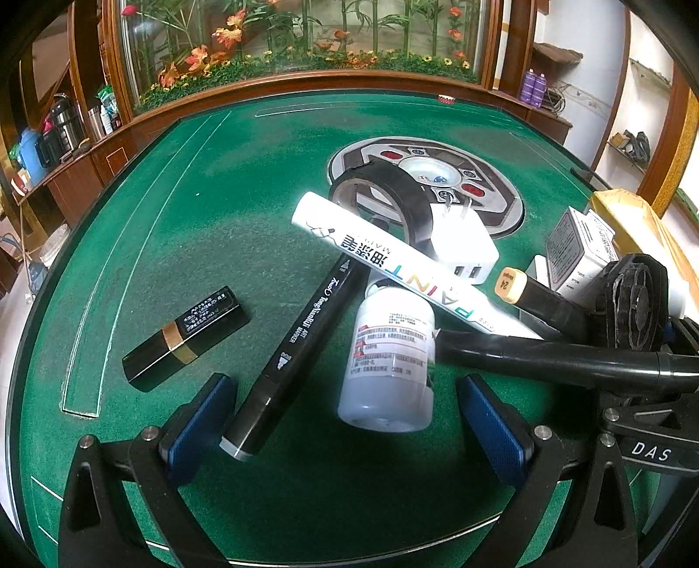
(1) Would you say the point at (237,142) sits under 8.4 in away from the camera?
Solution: no
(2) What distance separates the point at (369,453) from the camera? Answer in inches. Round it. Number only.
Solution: 4
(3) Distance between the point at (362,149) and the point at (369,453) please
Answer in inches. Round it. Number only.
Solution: 11
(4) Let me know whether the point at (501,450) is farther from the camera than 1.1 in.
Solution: yes
